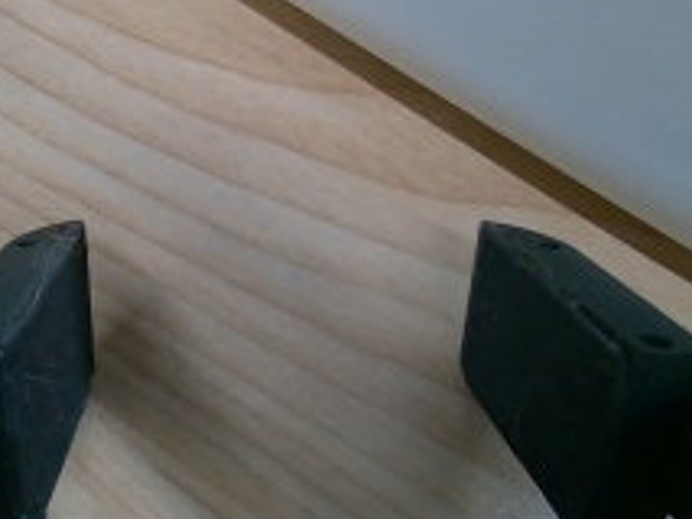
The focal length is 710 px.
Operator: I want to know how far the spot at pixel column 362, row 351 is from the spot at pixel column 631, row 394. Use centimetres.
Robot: 4.7
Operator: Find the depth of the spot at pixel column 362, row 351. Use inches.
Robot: 4.3
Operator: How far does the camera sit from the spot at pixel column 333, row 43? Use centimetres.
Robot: 14.0
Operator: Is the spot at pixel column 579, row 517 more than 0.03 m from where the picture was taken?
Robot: yes
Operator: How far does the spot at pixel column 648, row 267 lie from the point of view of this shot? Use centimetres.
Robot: 12.6
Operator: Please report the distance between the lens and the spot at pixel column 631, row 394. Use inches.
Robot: 2.7
